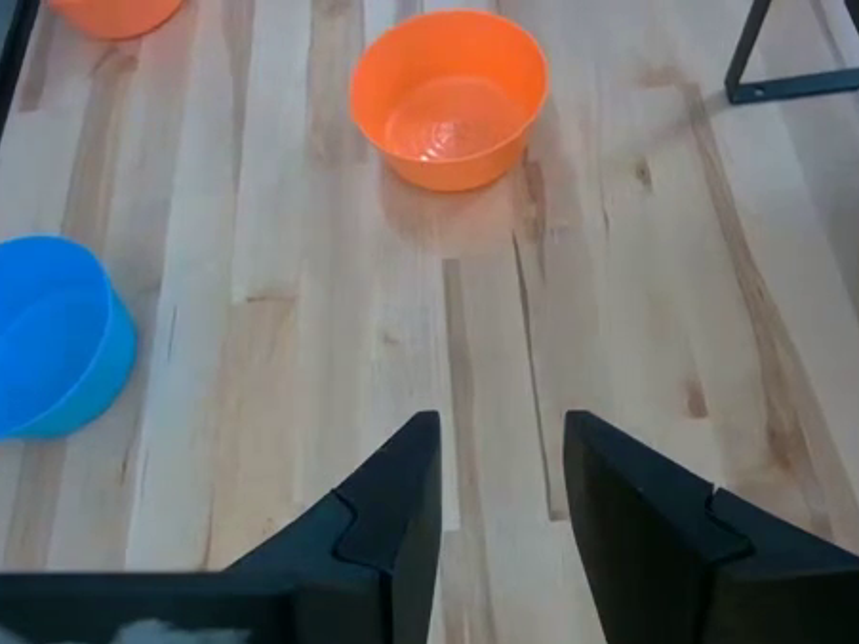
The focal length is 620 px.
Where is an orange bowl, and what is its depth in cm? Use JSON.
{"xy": [450, 79], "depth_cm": 41.3}
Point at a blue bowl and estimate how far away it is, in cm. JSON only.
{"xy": [18, 342], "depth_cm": 37.4}
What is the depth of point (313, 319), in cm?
36.4
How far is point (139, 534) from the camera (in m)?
0.326
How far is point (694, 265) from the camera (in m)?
0.352
